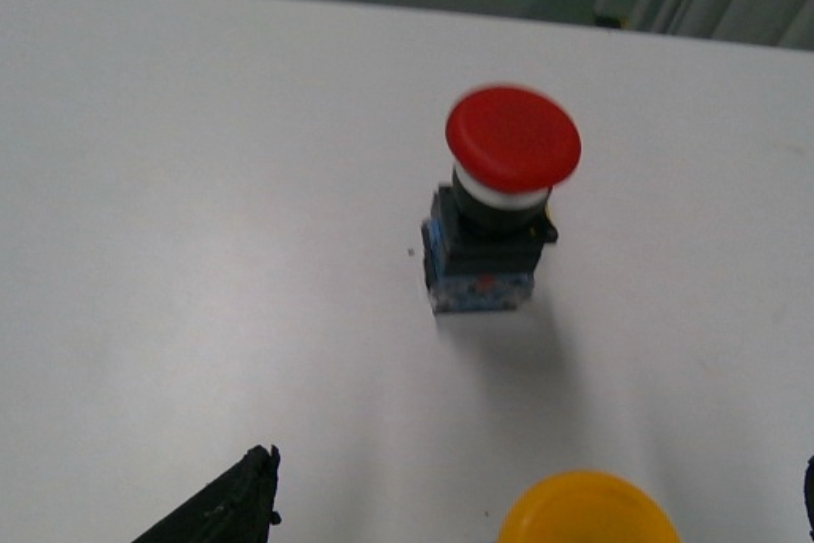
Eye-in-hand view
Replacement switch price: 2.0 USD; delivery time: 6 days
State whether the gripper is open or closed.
The gripper is open.

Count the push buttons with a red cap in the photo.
There is one push button with a red cap.

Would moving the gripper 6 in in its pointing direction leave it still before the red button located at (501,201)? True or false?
False.

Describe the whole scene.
A push button with a round red cap and a dark body stands on a plain white surface. A round yellow-orange object is partly visible at the bottom edge, between dark gripper parts at the lower left and far right. Something greenish-grey is visible in the background beyond the edge of the surface.

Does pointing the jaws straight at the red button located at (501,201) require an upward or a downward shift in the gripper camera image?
Up.

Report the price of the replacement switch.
The replacement switch costs 2.0 USD.

